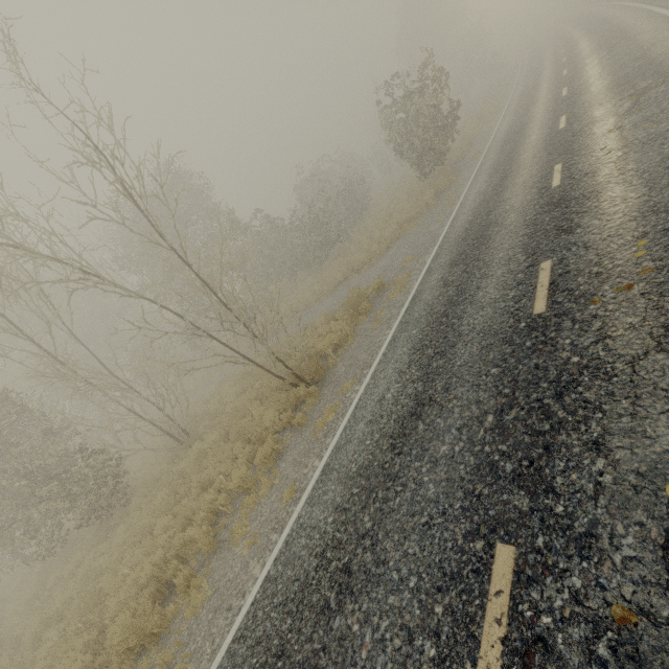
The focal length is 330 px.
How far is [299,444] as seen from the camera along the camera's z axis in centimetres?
777

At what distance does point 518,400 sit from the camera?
4254 mm

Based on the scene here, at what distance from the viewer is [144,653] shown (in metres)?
5.92

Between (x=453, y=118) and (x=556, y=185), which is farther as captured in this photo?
(x=453, y=118)

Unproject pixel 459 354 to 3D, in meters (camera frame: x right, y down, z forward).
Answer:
(2.17, 0.35, 5.80)

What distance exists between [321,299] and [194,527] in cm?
1281

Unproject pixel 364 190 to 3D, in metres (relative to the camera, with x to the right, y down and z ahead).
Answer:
(2.66, -12.84, 29.89)

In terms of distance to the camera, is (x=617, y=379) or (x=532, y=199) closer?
(x=617, y=379)

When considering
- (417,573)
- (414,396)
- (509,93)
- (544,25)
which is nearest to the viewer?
(417,573)

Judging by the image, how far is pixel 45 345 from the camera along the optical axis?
26688 millimetres

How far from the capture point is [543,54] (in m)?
30.5

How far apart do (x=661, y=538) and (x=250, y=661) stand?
15.1 feet

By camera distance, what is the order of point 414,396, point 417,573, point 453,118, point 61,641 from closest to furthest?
point 417,573
point 414,396
point 61,641
point 453,118

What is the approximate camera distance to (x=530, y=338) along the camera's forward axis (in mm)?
4938

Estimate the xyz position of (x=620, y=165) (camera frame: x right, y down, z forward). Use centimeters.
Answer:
(592, -349, 692)

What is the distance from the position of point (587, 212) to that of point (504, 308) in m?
2.69

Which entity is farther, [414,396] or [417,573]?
[414,396]

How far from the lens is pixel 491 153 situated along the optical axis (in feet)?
51.4

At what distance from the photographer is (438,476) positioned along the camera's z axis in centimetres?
423

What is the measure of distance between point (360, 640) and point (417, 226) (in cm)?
1511

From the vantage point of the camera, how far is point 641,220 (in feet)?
17.3

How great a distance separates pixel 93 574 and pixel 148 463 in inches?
227

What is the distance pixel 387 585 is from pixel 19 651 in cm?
1293
